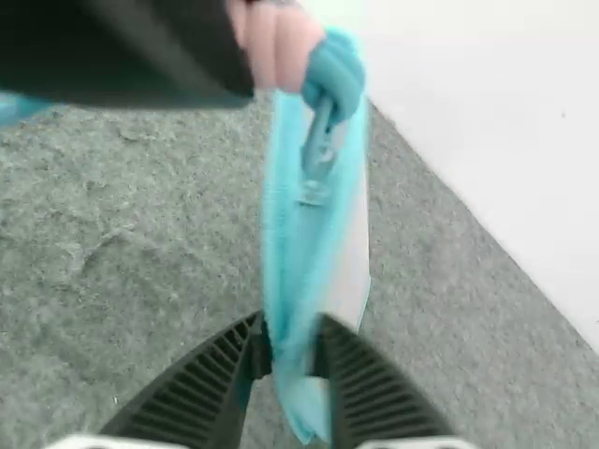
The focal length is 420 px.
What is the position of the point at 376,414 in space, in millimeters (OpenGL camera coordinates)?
(13, -36, -81)

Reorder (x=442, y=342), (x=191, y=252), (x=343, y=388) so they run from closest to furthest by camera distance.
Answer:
(x=343, y=388), (x=191, y=252), (x=442, y=342)

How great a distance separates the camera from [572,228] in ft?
1.222

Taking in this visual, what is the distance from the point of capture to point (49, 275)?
22.1 centimetres

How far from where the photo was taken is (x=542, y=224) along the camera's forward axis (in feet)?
1.279

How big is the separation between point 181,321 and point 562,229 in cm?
33.3

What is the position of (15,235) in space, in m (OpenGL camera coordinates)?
(-0.151, -0.005, -0.219)

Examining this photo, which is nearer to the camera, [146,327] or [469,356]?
[146,327]

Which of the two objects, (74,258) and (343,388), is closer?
(343,388)

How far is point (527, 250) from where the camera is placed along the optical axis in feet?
1.362

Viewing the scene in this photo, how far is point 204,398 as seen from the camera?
0.281 feet

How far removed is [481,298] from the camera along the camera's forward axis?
38.4cm

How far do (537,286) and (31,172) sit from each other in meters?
0.441

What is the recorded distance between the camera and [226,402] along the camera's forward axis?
0.086 metres

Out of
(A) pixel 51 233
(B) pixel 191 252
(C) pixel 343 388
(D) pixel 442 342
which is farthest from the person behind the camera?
(D) pixel 442 342

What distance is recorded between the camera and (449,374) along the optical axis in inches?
13.32

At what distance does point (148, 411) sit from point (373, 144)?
325mm

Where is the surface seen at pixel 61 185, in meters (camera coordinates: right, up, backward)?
(-0.138, 0.022, -0.237)

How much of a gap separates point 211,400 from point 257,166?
0.235 m

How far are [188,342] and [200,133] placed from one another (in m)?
0.140

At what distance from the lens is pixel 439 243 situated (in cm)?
37.8

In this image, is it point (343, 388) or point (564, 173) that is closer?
point (343, 388)

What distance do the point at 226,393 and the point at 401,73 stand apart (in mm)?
372
